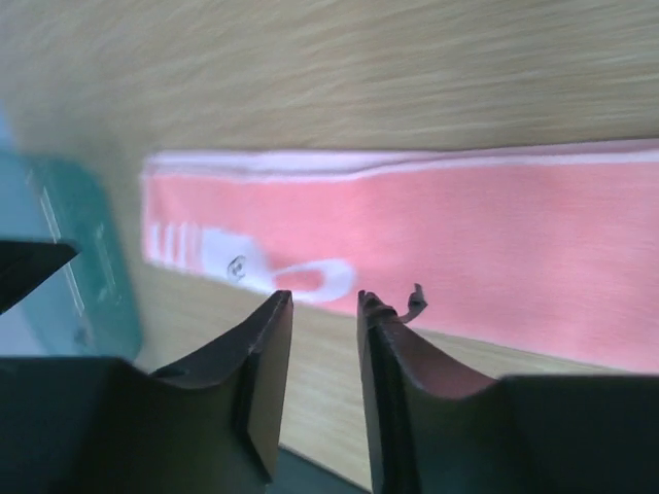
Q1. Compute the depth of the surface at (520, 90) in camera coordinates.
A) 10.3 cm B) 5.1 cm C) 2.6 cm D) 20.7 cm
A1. D

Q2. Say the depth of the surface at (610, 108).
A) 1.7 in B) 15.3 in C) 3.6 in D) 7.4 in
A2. D

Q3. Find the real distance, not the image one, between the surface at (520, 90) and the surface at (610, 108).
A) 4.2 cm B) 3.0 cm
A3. A

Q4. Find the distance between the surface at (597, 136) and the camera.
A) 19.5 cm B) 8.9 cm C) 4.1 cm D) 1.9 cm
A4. A

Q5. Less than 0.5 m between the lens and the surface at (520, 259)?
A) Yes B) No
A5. A

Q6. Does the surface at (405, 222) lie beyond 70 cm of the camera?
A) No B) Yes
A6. A

